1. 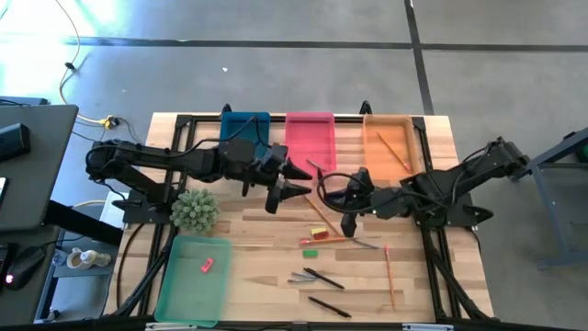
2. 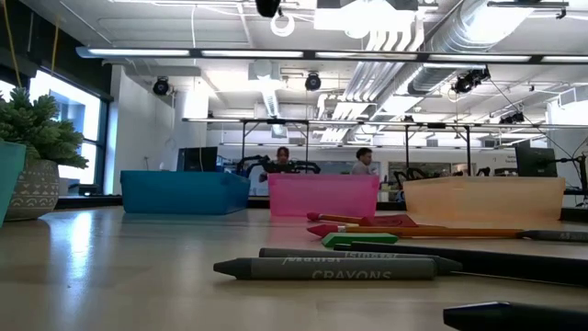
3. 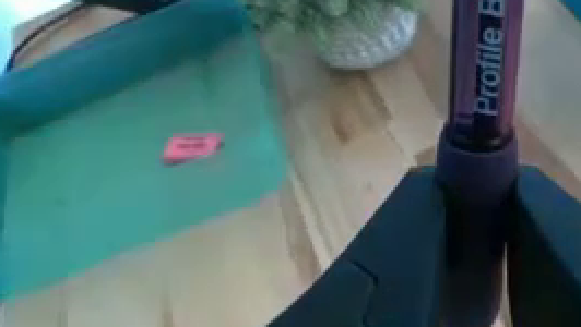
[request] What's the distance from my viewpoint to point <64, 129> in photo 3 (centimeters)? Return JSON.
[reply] {"answer_cm": 66.5}
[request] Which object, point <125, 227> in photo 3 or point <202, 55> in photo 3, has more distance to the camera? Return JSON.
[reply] {"answer": "point <202, 55> in photo 3"}
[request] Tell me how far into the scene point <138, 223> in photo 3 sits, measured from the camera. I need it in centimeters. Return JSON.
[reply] {"answer_cm": 53.5}
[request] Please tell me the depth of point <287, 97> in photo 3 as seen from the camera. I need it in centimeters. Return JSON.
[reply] {"answer_cm": 59.1}
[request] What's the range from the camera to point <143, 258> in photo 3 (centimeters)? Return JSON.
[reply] {"answer_cm": 54.5}
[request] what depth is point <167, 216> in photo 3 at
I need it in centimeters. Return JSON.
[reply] {"answer_cm": 53.4}
